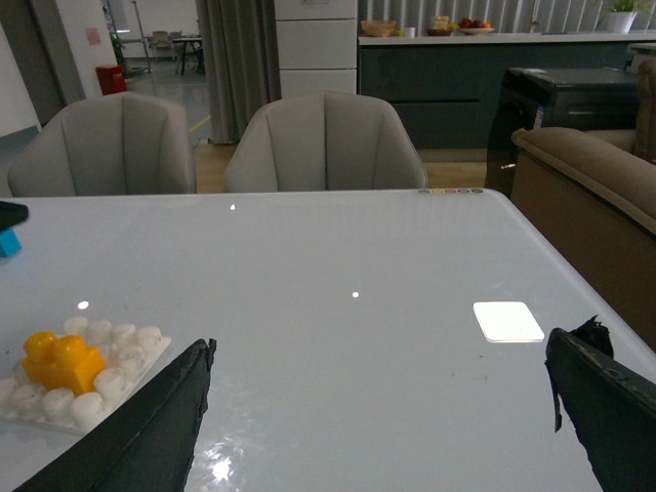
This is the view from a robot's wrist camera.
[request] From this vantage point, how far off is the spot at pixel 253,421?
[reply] 39.0 centimetres
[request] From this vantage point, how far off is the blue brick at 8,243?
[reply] 66.1 centimetres
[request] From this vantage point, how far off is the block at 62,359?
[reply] 35.5 centimetres
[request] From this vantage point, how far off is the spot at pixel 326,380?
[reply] 43.3 centimetres
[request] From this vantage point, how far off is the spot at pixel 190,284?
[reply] 59.0 centimetres
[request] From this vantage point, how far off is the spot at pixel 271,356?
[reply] 46.5 centimetres
